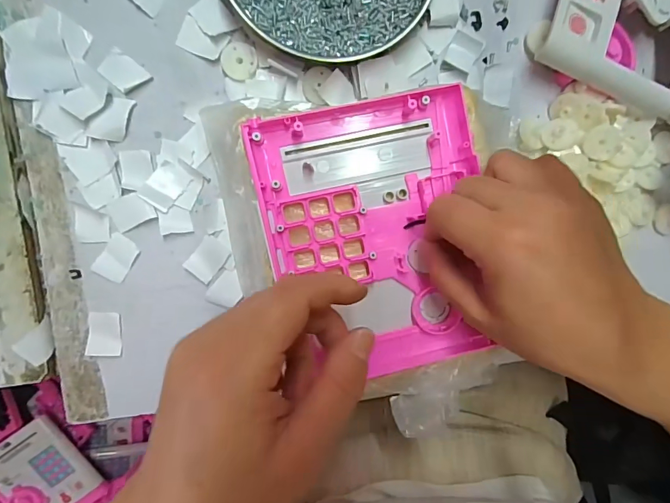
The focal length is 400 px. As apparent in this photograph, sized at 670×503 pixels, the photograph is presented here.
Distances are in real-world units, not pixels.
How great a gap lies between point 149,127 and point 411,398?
247mm

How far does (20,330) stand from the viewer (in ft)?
0.881

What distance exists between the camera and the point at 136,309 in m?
0.278

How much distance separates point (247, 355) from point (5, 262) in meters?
0.207

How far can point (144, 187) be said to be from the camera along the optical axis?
26.8 centimetres

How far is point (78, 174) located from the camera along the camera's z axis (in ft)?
0.883

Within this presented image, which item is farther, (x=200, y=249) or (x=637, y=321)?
(x=200, y=249)

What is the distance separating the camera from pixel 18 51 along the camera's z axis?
10.28 inches

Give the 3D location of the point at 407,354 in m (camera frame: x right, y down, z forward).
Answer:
(0.047, 0.066, 0.254)

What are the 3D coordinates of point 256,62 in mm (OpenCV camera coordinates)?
(-49, -122, 263)

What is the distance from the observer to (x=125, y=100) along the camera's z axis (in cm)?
26.5

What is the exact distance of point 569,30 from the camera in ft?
0.810

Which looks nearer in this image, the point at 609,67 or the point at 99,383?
the point at 609,67

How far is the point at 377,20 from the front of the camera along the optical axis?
0.814 feet

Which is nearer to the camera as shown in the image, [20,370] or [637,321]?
[637,321]

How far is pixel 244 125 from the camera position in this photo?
0.755ft

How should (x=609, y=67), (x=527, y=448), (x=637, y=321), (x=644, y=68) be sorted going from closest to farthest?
(x=637, y=321)
(x=609, y=67)
(x=644, y=68)
(x=527, y=448)

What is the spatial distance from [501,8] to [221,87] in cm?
20.0

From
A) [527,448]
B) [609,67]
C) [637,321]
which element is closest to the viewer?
[637,321]

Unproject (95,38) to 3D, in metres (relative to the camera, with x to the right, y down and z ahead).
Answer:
(-0.148, -0.132, 0.262)

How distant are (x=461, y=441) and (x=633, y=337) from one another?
0.667 feet

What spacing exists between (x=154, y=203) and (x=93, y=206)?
39 mm

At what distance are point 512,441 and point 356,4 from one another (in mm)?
369
